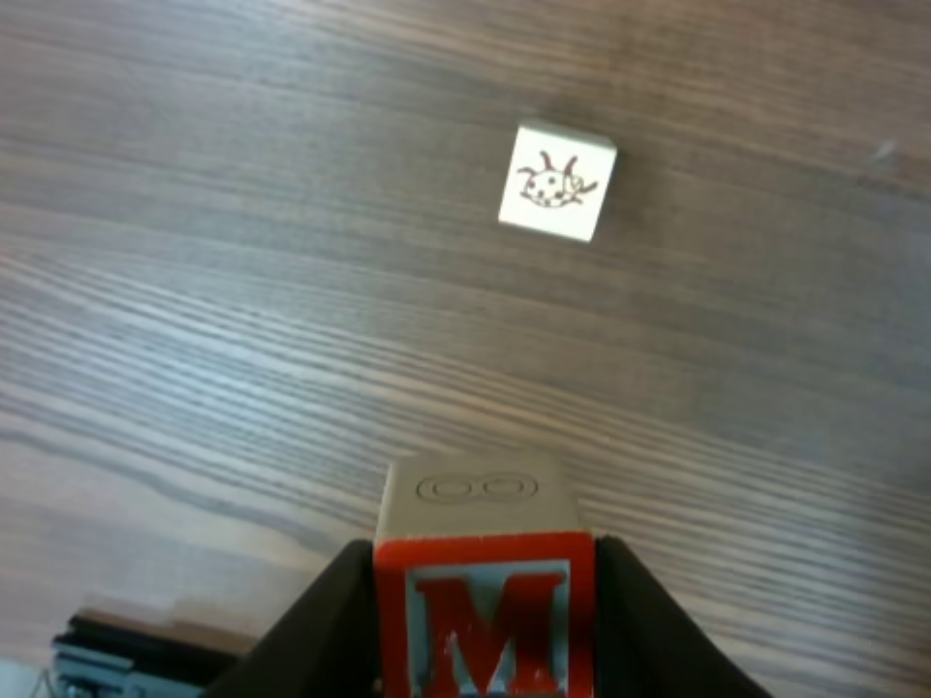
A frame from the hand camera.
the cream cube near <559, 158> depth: 0.188 metres
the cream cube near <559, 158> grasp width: 0.029 metres
